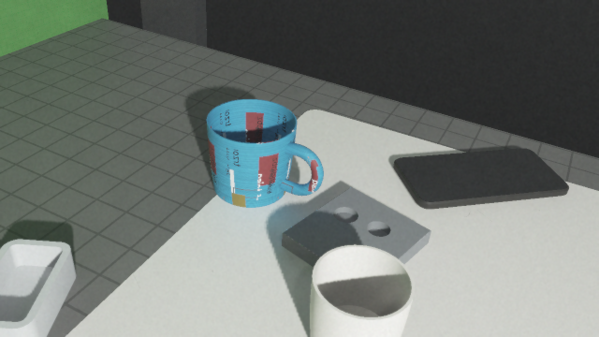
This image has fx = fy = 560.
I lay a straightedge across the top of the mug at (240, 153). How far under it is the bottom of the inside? ~60 mm
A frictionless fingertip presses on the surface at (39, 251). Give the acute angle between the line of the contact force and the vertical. ~90 degrees
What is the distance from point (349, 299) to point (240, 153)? ~141 mm
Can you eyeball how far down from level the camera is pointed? ~34 degrees
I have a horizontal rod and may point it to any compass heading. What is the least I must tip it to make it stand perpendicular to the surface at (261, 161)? ~3 degrees
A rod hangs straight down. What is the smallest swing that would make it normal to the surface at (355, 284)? ~86 degrees
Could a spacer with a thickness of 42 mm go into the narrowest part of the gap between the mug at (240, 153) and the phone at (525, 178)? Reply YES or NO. YES
